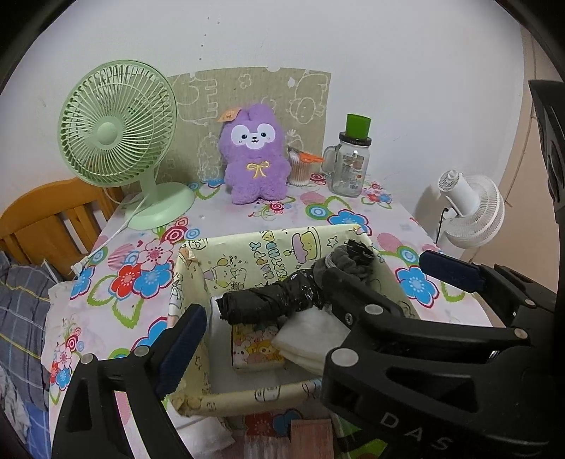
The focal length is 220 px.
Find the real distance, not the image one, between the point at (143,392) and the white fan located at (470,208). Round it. Approximately 83 cm.
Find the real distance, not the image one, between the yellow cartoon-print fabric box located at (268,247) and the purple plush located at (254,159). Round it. Approximately 25 cm.
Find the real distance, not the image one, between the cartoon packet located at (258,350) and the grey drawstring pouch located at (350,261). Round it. Approximately 12 cm.
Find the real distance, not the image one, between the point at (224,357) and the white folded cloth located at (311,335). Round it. Approximately 10 cm.
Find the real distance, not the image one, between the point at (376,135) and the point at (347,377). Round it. Approximately 64 cm.
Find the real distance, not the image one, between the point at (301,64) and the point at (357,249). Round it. Approximately 45 cm.
